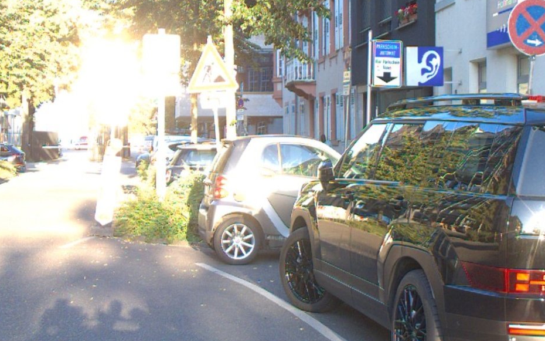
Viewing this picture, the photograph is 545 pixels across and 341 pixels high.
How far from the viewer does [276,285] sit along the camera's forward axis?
386 inches

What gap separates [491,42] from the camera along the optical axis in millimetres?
18186

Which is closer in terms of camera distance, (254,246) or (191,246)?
(254,246)

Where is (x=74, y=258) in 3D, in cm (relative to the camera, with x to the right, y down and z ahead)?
(-253, 107, 1203)

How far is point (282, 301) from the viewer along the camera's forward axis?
8910 mm

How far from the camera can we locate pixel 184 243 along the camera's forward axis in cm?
1397

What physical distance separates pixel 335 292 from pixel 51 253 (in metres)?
5.55

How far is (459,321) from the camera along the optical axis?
204 inches

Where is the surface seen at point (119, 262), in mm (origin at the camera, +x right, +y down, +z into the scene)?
(-1919, 1090, 11821)

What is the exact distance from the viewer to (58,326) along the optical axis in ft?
24.7

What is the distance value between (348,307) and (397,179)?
2423 millimetres

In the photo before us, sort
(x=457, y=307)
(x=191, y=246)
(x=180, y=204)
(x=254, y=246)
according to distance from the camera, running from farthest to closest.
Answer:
(x=180, y=204), (x=191, y=246), (x=254, y=246), (x=457, y=307)

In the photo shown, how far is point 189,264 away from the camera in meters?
11.5

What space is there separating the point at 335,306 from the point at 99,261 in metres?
4.24

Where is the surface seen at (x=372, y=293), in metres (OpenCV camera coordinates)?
(0.70, 0.82, 6.73)

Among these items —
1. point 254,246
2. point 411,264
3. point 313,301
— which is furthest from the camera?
point 254,246

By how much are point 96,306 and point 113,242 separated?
566 cm

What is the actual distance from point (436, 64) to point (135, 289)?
41.0 feet

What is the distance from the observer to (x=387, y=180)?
6.65m

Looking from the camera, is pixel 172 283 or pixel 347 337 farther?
pixel 172 283

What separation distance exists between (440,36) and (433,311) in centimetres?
1722

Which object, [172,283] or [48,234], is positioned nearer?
[172,283]

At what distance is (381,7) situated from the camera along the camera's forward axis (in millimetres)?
27425
